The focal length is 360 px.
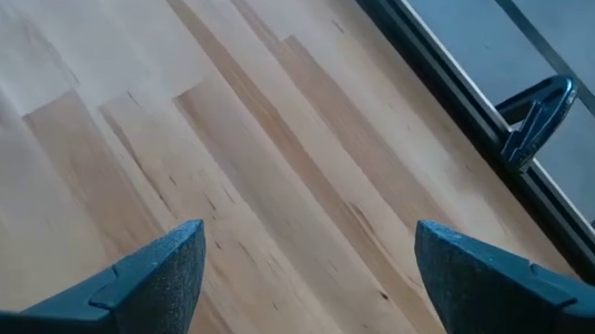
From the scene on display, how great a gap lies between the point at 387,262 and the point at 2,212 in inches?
10.44

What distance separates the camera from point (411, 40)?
12.01 inches

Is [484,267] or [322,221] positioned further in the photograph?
[322,221]

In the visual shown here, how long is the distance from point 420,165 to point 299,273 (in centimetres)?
13.1

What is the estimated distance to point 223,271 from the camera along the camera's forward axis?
243 millimetres

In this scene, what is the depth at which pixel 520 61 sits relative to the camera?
4.958 ft

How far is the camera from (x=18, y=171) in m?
0.229

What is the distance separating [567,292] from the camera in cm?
6.6

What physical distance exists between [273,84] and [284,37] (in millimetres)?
45

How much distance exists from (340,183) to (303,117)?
2.33 inches

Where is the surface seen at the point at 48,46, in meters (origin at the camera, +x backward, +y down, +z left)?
(-0.253, -0.088, 0.181)

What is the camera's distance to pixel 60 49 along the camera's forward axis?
0.254 m

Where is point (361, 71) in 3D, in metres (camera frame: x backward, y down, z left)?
(-0.306, -0.080, -0.053)

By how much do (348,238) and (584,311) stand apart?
0.212 meters

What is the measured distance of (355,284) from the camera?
0.859ft

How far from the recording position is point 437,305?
9.6 centimetres

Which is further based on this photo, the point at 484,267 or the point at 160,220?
the point at 160,220

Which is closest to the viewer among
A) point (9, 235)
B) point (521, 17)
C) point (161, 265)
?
point (161, 265)

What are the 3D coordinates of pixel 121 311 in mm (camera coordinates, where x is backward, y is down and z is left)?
(-59, 24, 30)

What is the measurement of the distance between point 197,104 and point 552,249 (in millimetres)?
310

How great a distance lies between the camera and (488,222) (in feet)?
0.977

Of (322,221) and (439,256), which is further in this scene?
(322,221)

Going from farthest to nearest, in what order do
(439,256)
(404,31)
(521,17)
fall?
(521,17) → (404,31) → (439,256)
